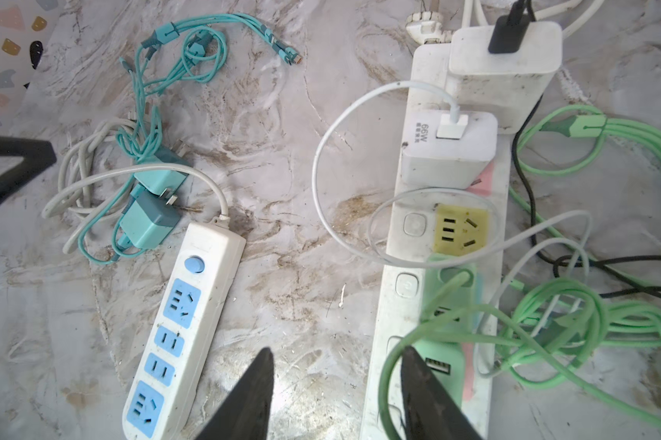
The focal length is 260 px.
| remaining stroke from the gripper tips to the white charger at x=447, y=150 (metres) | 0.083 |
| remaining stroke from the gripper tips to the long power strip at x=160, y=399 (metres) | 0.071 |
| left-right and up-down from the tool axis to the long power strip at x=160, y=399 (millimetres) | left by 155 and down by 148 |
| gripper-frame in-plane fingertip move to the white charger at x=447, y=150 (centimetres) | right by 6.1 and up by 5.2 |
